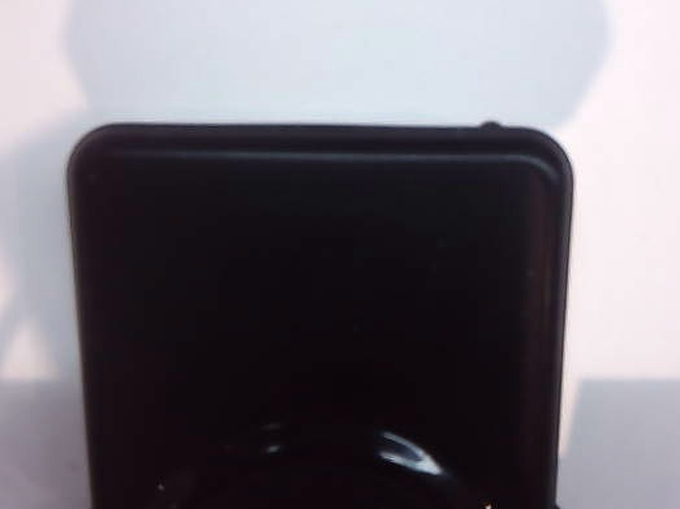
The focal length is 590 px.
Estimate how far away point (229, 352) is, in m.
0.083
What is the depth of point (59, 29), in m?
0.091
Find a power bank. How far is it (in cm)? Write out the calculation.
Location: (319, 318)
Edges: (82, 357), (562, 357)
Apparent span = 562 - 82 = 480 px
Physical span ≈ 7.0 cm
Distance = focal length * physical span / apparent span = 590 * 7.0 / 480 = 8.6 cm
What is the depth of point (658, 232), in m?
0.097
